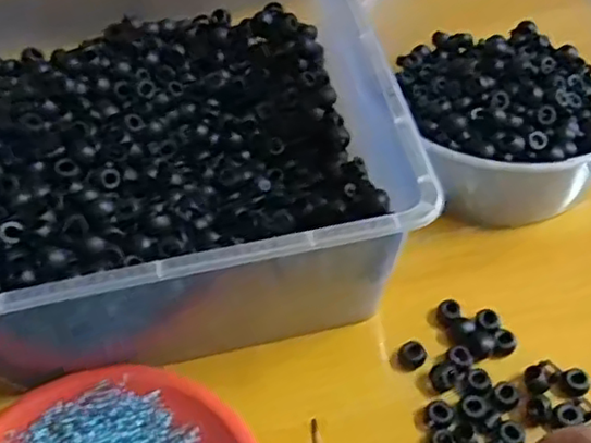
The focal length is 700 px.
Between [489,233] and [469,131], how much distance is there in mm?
78

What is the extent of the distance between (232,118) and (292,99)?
49 mm

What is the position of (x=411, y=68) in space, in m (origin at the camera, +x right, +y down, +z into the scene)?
(0.097, -0.128, 0.578)

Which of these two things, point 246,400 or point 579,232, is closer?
point 246,400

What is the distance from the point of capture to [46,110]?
1.573 feet

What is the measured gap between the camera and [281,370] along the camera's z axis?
18.71 inches

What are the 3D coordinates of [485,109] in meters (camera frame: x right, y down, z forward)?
(0.142, -0.084, 0.516)

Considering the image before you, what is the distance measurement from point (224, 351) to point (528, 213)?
24.5 centimetres

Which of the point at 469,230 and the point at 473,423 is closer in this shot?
the point at 473,423

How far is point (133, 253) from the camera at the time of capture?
42.2cm

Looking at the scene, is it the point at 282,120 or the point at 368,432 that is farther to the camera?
the point at 282,120

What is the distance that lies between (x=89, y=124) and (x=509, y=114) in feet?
0.995

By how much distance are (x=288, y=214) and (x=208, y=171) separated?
0.280 feet

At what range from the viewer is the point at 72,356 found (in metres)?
0.456

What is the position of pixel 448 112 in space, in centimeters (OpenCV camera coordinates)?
(11.5, -8.2, 51.7)

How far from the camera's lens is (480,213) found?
50.6cm

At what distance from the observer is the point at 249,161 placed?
0.531m

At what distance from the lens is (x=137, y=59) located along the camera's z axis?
0.527m

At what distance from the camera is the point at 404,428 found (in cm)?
44.4

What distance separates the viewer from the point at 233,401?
0.462 meters

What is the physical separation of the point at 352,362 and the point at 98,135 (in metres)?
0.231
